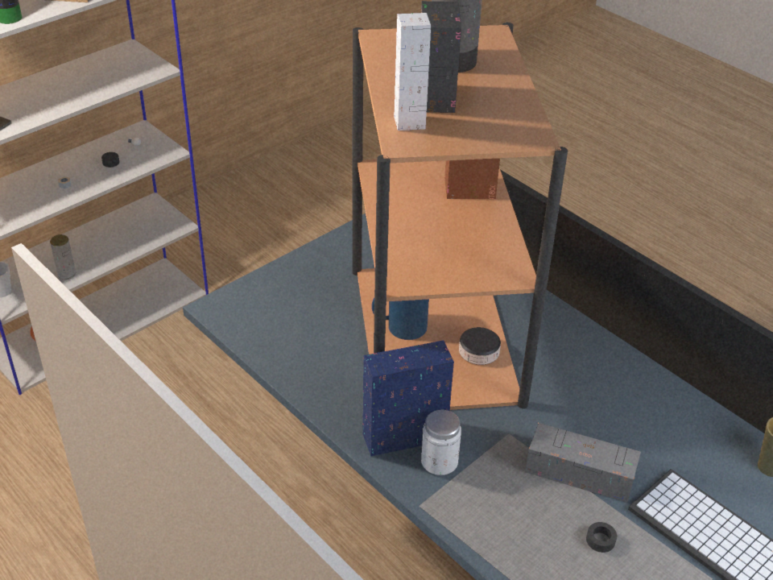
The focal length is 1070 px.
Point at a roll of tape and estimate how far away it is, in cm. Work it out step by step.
Pixel: (599, 544)
Endpoints: (587, 533), (615, 540)
Size in the image = sqrt((615 - 587)^2 + (540 - 533)^2) = 29 px
Real size: about 5.1 cm
Distance from the camera = focal length * real size / size in the image = 1070 * 5.1 / 29 = 188.2 cm
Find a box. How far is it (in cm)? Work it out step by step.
Pixel: (582, 461)
Endpoints: (530, 447), (634, 477)
Size in the image = sqrt((634 - 530)^2 + (477 - 447)^2) = 108 px
Real size: about 19.2 cm
Distance from the camera = focal length * real size / size in the image = 1070 * 19.2 / 108 = 190.2 cm
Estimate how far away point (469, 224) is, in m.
2.090
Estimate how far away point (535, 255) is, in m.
2.495
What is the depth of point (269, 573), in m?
1.670
